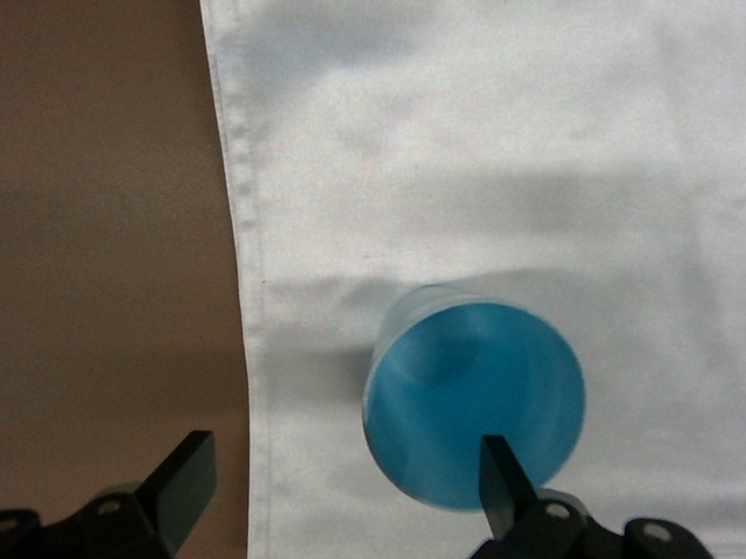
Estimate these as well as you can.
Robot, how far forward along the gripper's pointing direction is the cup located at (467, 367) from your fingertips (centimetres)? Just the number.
6.7
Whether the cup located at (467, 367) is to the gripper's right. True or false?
true
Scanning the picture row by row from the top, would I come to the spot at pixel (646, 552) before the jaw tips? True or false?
false
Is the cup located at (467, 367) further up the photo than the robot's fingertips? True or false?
true
